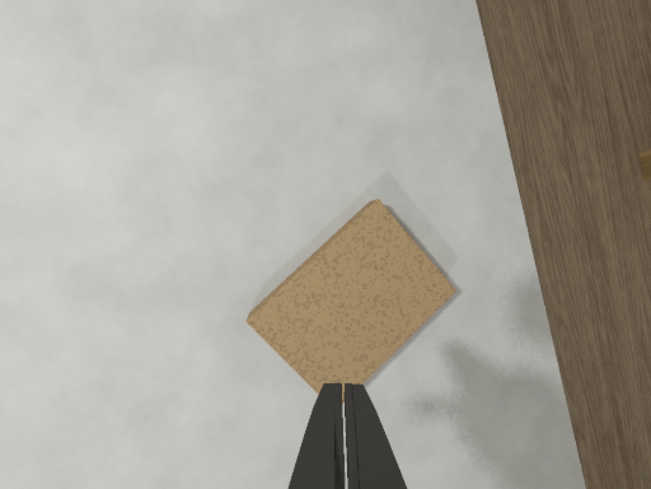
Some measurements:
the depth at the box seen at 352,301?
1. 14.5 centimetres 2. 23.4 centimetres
2. 23.4 centimetres
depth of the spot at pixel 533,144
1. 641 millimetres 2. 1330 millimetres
2. 1330 millimetres
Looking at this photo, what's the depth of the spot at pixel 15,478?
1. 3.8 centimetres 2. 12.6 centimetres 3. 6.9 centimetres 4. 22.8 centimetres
4. 22.8 centimetres
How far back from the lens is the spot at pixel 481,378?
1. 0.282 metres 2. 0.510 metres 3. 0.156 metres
1. 0.282 metres
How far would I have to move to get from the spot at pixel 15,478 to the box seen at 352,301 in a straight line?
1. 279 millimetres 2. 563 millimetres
1. 279 millimetres
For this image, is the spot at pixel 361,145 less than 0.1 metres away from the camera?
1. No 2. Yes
1. No
